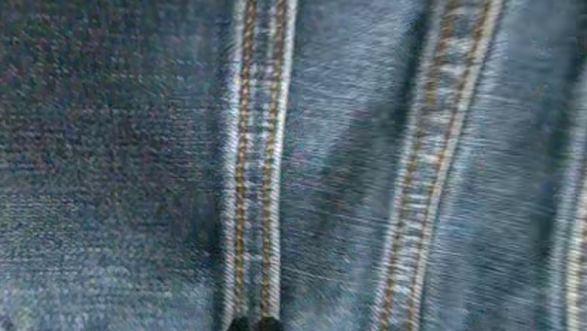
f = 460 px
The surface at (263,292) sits 11 cm from the camera.
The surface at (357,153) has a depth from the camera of 11 cm.
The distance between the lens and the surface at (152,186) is 11 cm.
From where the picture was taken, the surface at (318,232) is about 12 cm away.
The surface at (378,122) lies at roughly 11 cm from the camera.
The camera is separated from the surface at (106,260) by 11 cm.
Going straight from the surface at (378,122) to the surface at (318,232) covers 3 cm.
